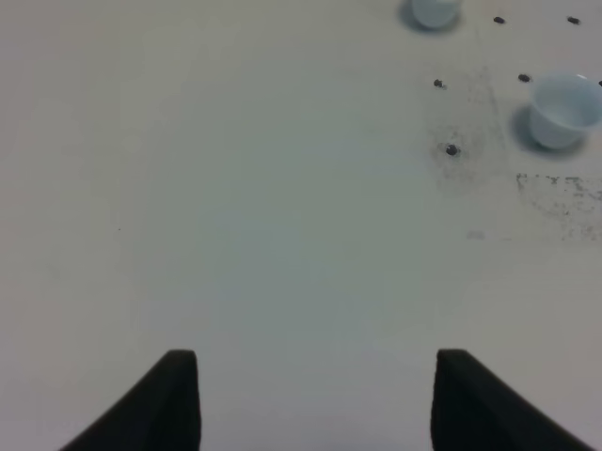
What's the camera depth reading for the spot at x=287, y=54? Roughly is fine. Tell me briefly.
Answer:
Around 508 millimeters.
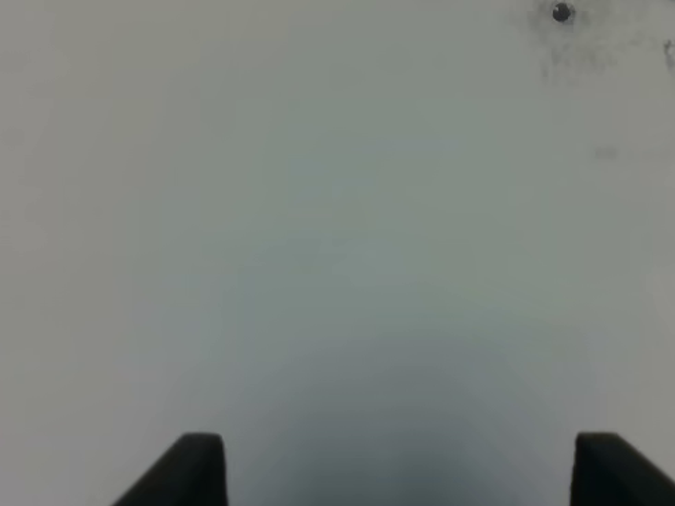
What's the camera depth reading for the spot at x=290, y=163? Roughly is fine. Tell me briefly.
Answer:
Around 388 millimeters.
